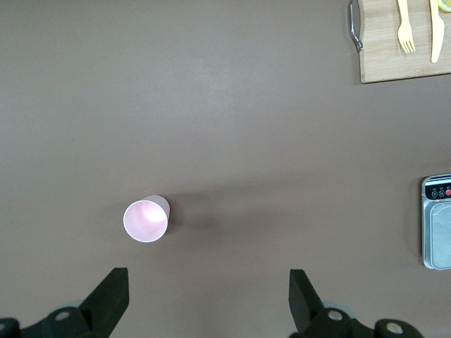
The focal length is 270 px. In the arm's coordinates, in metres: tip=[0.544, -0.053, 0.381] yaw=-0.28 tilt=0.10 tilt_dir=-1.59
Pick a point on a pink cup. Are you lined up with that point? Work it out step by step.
Pink cup: pixel (145, 220)
Spot straight below the gripper: (217, 168)
Error right in the picture ≈ -0.145 m
Error up in the picture ≈ -0.098 m
Picture right, in the arm's axes = (cos(yaw), sin(yaw)) = (cos(-0.28), sin(-0.28)) = (0.961, -0.276)
Picture up, in the arm's axes = (-sin(yaw), cos(yaw)) = (0.276, 0.961)
Move = error right × picture right + error up × picture up = -0.145 × (0.961, -0.276) + (-0.098) × (0.276, 0.961) = (-0.166, -0.054) m
Target = tip + move = (0.544, -0.053) + (-0.166, -0.054) = (0.378, -0.107) m
Length of the move = √((-0.166)² + (-0.054)²) = 0.175 m
Lined up (within 0.02 m)? 0.175 ≥ 0.02, so no
